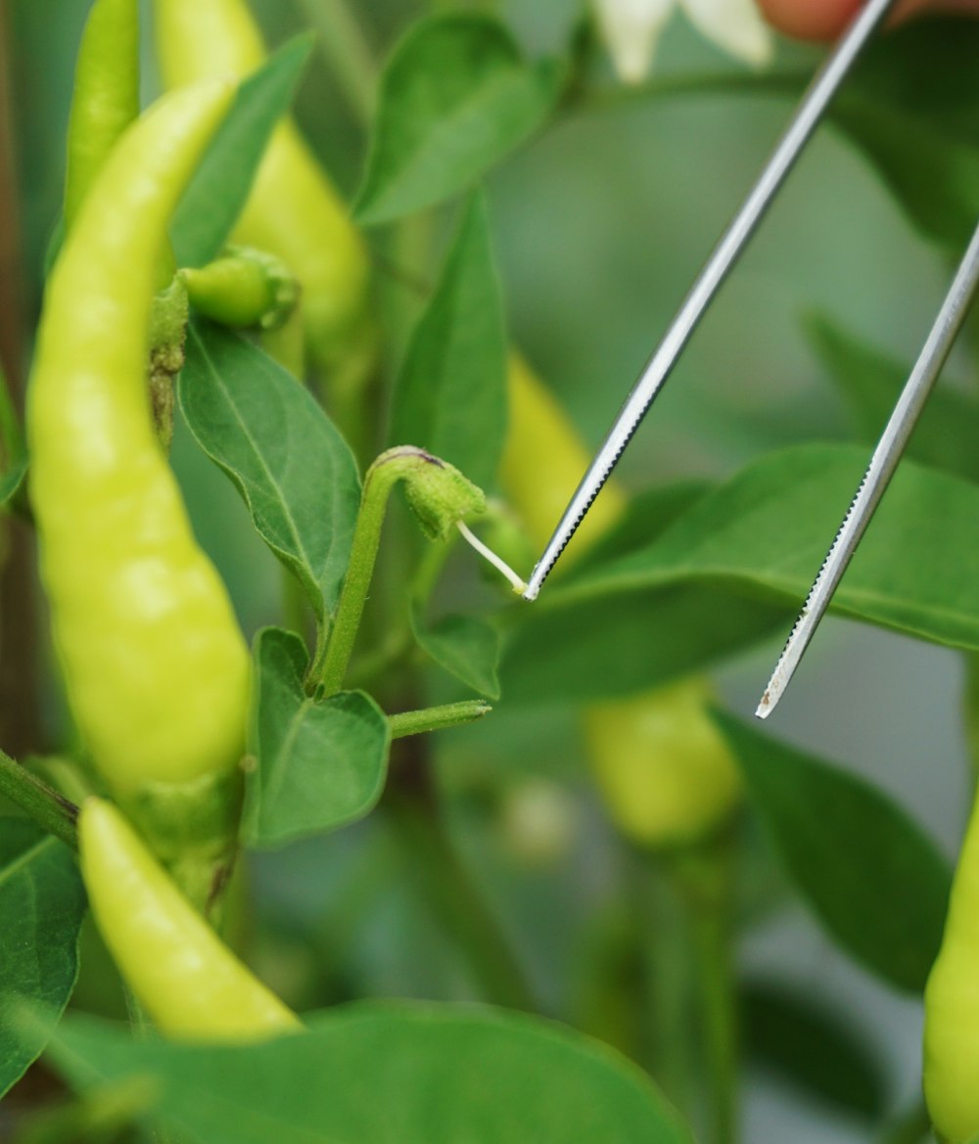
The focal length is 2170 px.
The depth of the green chili pepper at x=125, y=480 is 158 mm.
